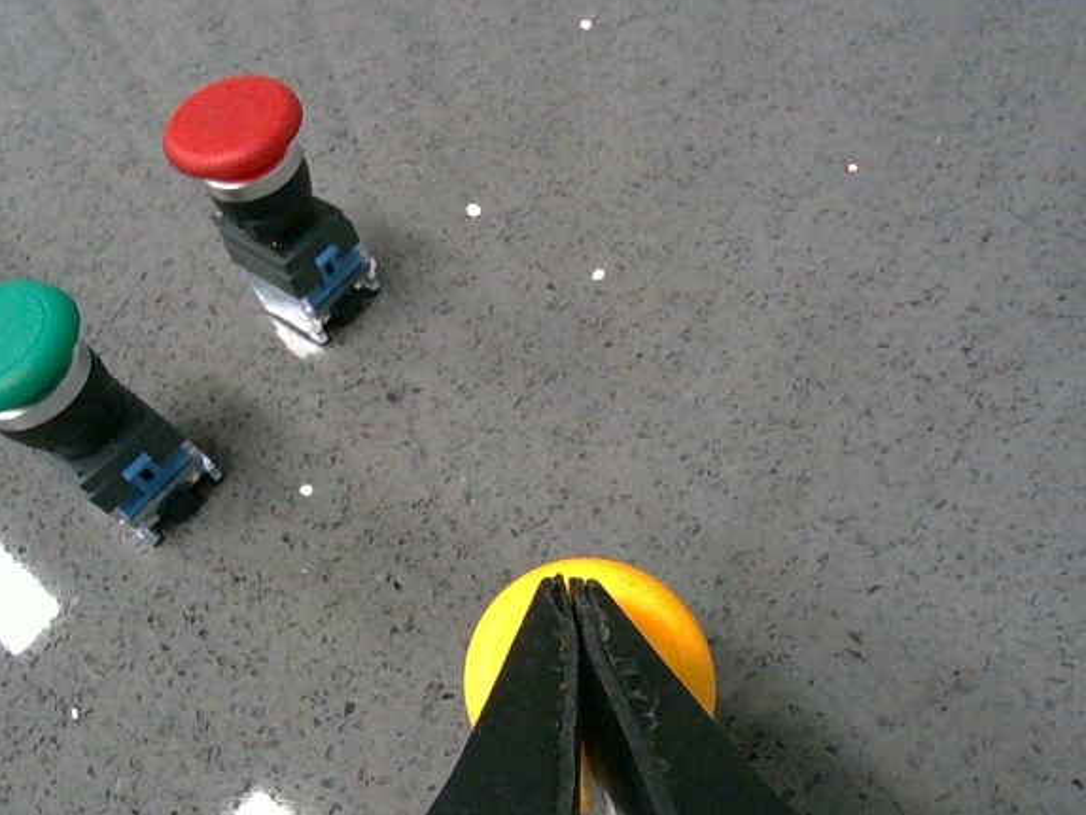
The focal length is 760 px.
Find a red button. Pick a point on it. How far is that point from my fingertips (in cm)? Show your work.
Where the fingertips would meet: at (540, 601), depth ~ 10.0 cm
Red button: at (235, 129), depth ~ 20.4 cm
Forward = object depth - fingertip depth = 20.4 - 10.0 = 10.4 cm
Right of the fingertips ~ -7.5 cm
Down from the fingertips ~ -10.5 cm
Total distance = sqrt(forward**2 + right**2 + down**2) = sqrt(10.4**2 + (-7.5)**2 + (-10.5)**2) = 16.6 cm
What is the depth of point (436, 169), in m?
0.307
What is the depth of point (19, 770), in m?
0.202
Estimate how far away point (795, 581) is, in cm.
20.1
